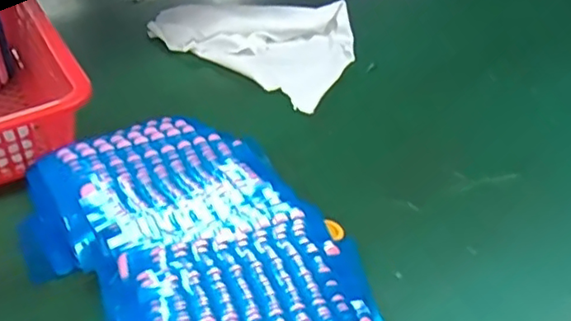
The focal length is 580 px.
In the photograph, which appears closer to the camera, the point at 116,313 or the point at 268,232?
the point at 116,313

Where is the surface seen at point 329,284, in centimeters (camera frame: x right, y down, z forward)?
(2.4, 6.8, 32.1)

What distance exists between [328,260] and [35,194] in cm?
19.9

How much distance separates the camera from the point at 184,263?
0.321m

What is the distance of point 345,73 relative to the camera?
1.722 feet

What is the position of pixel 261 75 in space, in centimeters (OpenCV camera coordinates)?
(-2.1, -7.5, 51.0)

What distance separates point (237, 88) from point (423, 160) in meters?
0.172

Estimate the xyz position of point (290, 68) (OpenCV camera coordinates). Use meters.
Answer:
(0.004, -0.082, 0.519)

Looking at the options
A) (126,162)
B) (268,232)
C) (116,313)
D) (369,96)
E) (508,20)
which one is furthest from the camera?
(508,20)

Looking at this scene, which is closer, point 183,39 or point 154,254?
point 154,254

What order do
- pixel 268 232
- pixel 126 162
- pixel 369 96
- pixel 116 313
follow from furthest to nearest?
pixel 369 96
pixel 126 162
pixel 268 232
pixel 116 313

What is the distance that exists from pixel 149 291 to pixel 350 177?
0.172 m

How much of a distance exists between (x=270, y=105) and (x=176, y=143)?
4.45 inches

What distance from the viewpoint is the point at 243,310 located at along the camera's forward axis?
302 mm

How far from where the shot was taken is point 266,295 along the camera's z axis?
0.310 meters

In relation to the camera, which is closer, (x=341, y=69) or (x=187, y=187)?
(x=187, y=187)

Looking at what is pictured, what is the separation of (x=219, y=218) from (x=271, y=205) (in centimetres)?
3.3

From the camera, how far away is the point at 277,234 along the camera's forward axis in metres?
0.345

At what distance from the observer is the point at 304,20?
577 mm

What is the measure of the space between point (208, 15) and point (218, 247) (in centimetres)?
30.4

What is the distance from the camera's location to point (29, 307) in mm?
326

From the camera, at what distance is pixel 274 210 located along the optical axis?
1.181 ft

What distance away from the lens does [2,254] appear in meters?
0.353
